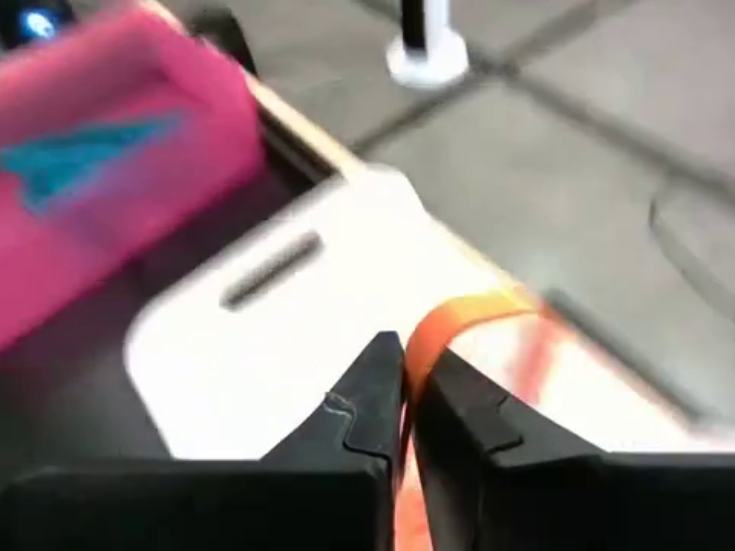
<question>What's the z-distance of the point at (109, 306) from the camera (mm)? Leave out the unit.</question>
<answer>309</answer>
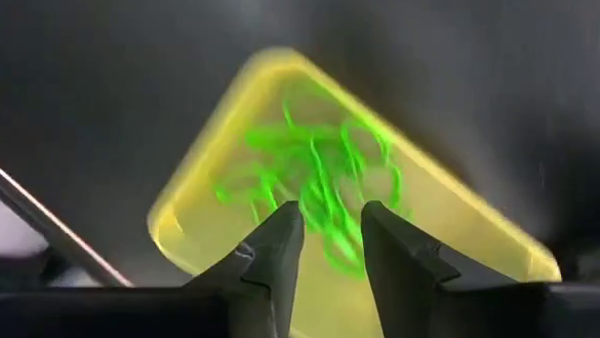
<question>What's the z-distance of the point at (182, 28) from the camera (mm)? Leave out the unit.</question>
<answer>200</answer>
